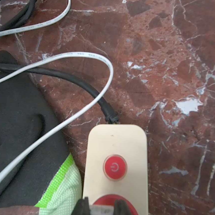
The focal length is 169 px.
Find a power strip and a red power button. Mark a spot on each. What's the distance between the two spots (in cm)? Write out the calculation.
Power strip: at (116, 141), depth ≈ 12.9 cm
Red power button: at (114, 167), depth ≈ 12.2 cm
Difference in the image plane ≈ 1.7 cm
Depth difference = 12.9 - 12.2 = 0.7 cm
Total distance = √(difference in the image plane² + depth difference²) = √(1.7² + 0.7²) = 1.8 cm
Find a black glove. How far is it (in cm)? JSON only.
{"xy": [1, 114], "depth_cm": 18.4}
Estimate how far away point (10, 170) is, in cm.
15.4
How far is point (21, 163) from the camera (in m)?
0.154
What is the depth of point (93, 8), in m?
0.224
